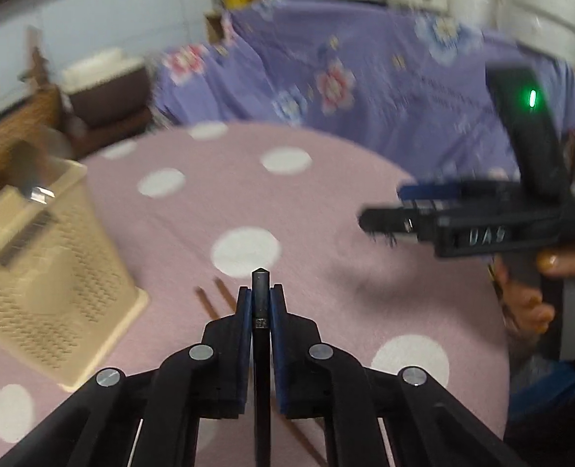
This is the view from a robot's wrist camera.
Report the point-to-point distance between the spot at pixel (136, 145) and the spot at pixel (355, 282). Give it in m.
approx. 0.490 meters

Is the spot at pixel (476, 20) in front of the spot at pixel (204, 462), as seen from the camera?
no

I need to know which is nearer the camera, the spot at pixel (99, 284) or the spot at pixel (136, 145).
the spot at pixel (99, 284)

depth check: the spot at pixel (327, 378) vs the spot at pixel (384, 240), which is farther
the spot at pixel (384, 240)

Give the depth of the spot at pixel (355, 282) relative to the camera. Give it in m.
approx. 0.280 meters

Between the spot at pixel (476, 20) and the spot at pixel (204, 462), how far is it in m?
approx. 0.935 meters

